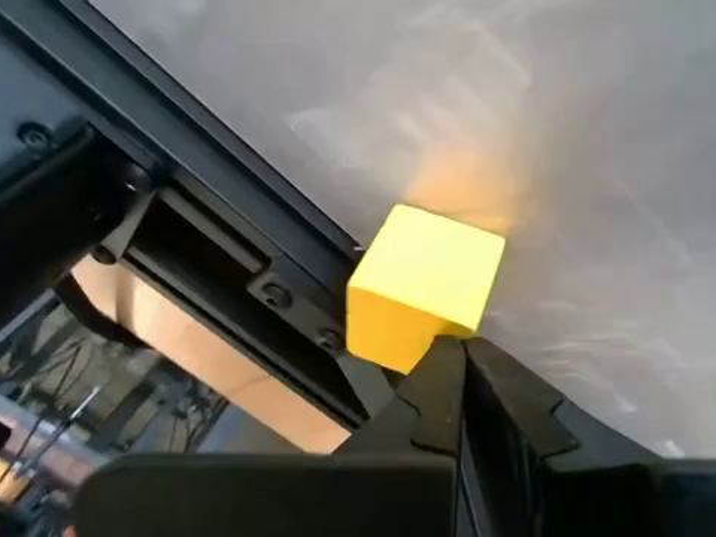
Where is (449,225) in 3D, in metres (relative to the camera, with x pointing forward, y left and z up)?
(0.122, -0.024, 0.011)

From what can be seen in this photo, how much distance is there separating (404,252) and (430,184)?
1.9cm

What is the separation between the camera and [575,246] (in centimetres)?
11.4

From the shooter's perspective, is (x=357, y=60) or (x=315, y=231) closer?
(x=357, y=60)

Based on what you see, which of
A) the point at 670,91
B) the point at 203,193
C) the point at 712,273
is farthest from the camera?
the point at 203,193

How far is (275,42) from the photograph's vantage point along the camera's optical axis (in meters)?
0.109

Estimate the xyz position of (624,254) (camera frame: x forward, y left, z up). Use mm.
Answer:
(110, -64, 3)

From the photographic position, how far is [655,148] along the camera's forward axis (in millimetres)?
90

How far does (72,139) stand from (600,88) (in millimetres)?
114

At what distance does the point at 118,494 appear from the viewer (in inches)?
1.48

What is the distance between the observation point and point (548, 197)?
107 millimetres

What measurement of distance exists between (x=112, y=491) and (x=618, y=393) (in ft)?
0.490

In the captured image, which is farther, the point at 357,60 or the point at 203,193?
the point at 203,193

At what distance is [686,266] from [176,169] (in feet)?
0.417

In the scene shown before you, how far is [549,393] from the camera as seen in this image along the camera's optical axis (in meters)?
0.072

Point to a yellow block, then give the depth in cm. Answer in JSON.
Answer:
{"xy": [425, 284], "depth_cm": 10.9}

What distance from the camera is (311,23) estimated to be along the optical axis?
0.102 m

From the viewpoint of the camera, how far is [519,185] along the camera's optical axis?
0.356 ft
